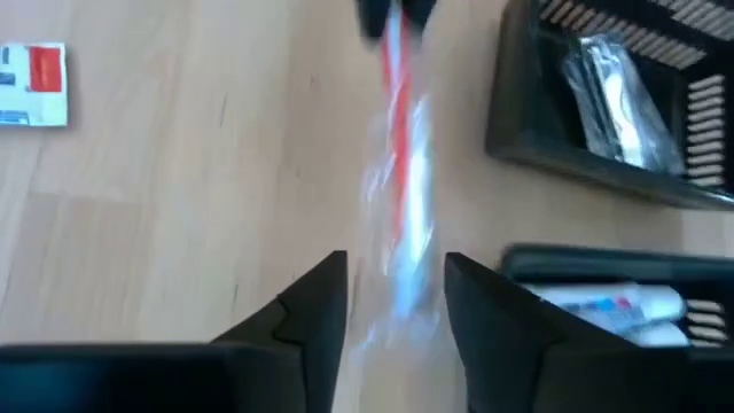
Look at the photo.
<question>So how far away from us is point (563,290) in this picture in millimeters? A rough figure will do.</question>
<answer>Looks like 174 mm.</answer>
<question>In terms of depth, which comes first from the camera: point (684,164) or point (184,293)?</question>
<answer>Point (184,293).</answer>
<question>depth of point (157,223)
[millimeters] A rough figure will do.</question>
<answer>Its depth is about 155 mm.</answer>
<question>Is distance camera to point (513,309) smaller than 200 mm?</question>
<answer>yes</answer>
<question>From the camera's point of view, how much farther is point (510,34) than point (28,213) in millimeters? A rough figure will do.</question>
<answer>Just about 39 mm.</answer>
